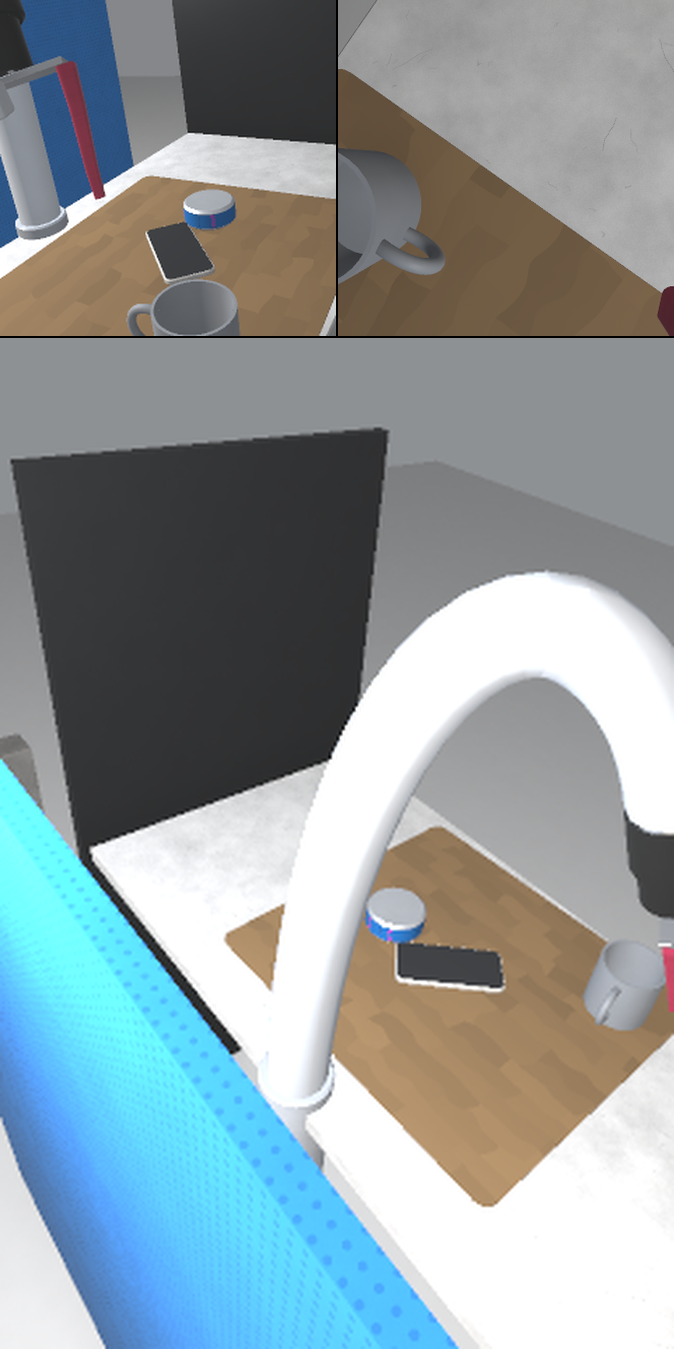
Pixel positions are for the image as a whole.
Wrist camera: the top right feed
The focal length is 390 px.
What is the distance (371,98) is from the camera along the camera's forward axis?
0.301 metres

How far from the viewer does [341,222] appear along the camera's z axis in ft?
0.984

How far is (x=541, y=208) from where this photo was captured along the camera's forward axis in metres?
0.289

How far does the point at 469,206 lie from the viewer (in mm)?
294

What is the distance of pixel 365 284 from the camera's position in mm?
303

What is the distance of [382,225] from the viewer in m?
0.225

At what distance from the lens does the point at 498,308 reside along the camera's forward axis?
0.961 ft

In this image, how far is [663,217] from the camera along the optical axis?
283mm
